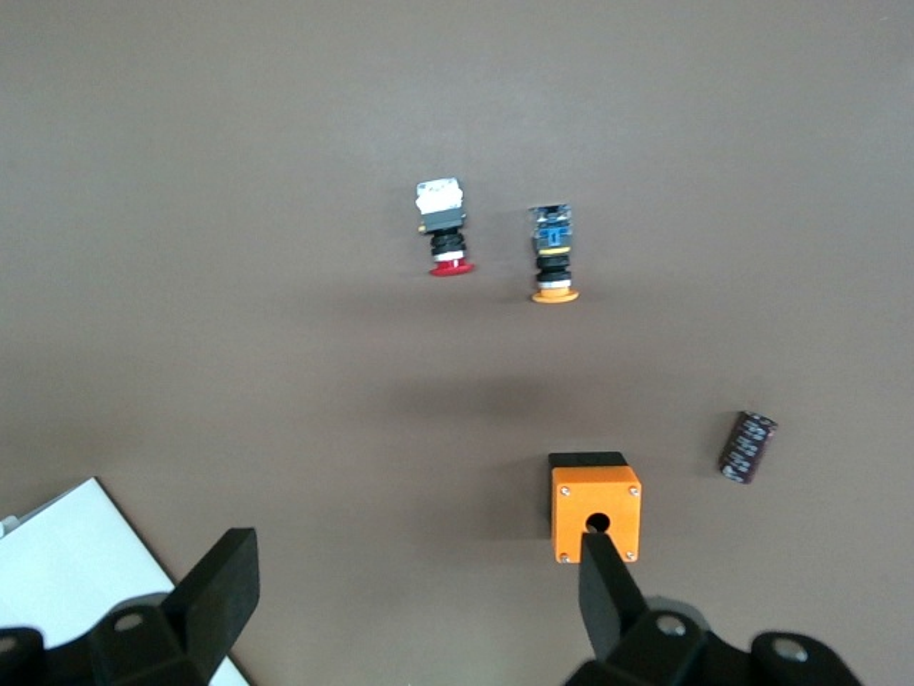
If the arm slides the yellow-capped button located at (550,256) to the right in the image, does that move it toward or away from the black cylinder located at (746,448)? Toward
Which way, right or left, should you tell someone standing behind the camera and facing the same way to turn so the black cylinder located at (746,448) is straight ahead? Right
